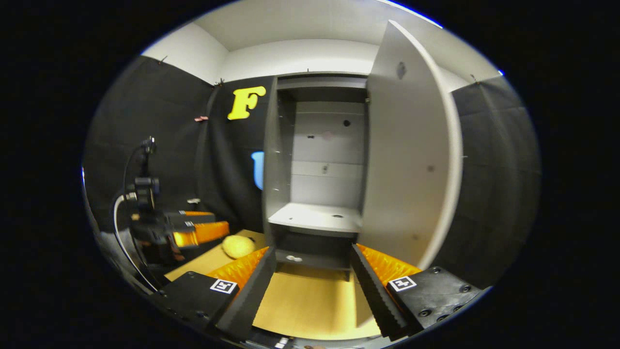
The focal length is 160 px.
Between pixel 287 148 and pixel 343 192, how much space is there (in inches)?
14.25

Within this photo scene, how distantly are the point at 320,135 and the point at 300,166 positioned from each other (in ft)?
0.663

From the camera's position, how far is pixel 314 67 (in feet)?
3.001

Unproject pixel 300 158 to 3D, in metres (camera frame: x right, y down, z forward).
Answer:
(-0.058, -0.111, 0.775)

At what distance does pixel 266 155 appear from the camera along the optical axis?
49.4cm

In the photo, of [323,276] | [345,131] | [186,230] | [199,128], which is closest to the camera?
[186,230]

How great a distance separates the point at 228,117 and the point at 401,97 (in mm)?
1100

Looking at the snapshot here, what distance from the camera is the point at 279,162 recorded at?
60.8cm

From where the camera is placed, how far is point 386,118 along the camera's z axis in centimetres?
29.7

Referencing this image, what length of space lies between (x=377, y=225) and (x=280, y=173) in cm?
43.5

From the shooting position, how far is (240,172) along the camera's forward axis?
0.959 meters

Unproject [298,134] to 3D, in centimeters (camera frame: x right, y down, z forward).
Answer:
(-6.6, -25.2, 76.3)

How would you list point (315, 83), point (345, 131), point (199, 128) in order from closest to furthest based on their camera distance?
point (315, 83) < point (345, 131) < point (199, 128)

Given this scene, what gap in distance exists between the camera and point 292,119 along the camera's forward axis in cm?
71.7

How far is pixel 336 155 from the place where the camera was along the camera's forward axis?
750mm

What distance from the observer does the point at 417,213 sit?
0.166 m

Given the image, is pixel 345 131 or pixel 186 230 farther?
pixel 345 131

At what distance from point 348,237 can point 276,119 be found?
2.500ft

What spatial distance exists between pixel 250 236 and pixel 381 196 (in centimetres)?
88.7

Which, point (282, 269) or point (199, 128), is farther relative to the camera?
point (199, 128)

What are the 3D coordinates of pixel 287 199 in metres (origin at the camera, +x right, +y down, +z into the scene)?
(-0.116, 0.121, 0.750)

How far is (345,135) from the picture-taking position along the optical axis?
73.3 centimetres

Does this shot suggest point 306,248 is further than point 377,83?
Yes
